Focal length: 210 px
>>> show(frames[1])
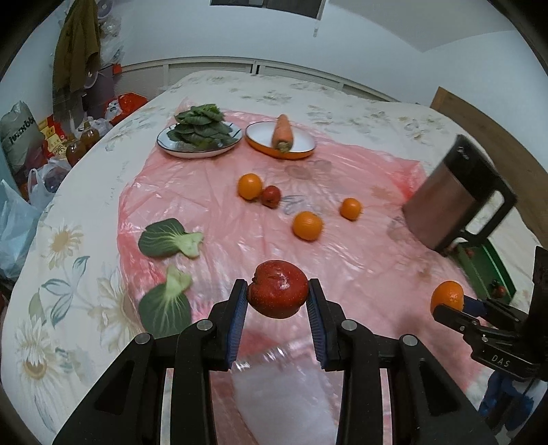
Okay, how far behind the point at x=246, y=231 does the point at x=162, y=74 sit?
~1.00 metres.
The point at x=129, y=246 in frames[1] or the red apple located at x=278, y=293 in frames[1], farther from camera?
The point at x=129, y=246 in frames[1].
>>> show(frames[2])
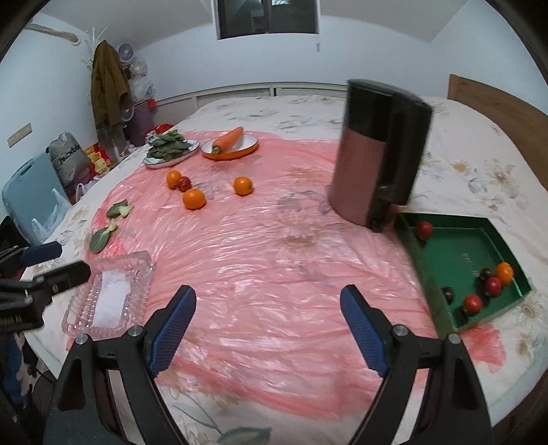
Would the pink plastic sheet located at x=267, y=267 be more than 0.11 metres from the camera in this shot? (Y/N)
Y.
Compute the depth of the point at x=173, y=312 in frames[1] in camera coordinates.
~0.18 metres.
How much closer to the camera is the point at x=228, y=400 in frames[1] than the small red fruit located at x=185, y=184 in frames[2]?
0.28 metres.
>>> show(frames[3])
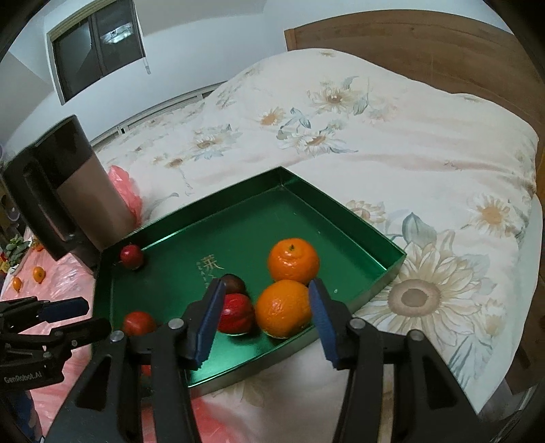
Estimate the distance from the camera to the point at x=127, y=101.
~1.30 metres.
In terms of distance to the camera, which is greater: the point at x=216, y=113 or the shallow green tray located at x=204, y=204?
The point at x=216, y=113.
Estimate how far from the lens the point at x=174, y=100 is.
~1.52 metres.
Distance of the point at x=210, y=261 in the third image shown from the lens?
~0.23 metres.
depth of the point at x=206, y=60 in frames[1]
~1.30 metres.
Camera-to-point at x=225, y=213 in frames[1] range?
~0.29 metres.
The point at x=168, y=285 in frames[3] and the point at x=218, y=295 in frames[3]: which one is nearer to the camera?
The point at x=218, y=295 in frames[3].
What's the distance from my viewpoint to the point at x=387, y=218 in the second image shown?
~0.32 metres.
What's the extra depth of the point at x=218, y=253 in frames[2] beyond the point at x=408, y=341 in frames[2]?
~0.23 metres.
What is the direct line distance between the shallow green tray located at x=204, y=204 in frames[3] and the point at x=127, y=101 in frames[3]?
~1.90 metres.
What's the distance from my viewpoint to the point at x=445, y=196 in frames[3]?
~0.21 metres.
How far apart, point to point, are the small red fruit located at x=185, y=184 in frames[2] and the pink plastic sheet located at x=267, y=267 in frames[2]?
~0.28 metres.
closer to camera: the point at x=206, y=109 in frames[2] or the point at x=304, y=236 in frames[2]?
The point at x=304, y=236 in frames[2].
